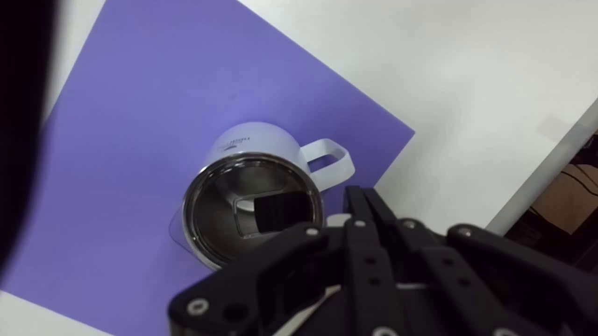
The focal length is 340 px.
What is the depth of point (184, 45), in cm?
26.8
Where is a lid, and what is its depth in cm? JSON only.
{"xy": [248, 176], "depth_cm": 20.5}
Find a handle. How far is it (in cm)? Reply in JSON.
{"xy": [329, 176], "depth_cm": 22.1}
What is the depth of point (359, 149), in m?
0.308
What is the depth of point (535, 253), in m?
0.109
